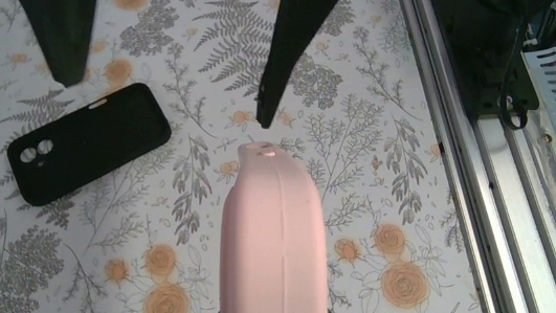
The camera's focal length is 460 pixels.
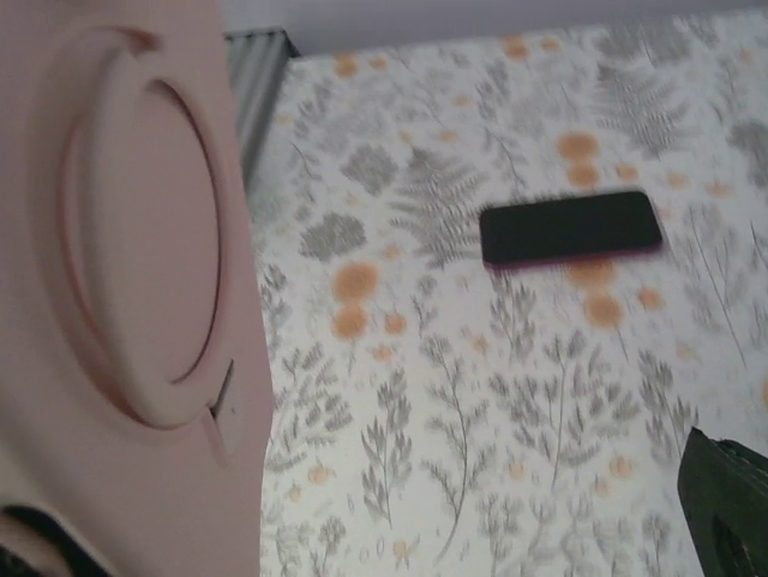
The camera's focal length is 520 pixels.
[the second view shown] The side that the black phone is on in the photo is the right.
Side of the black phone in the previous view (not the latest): left.
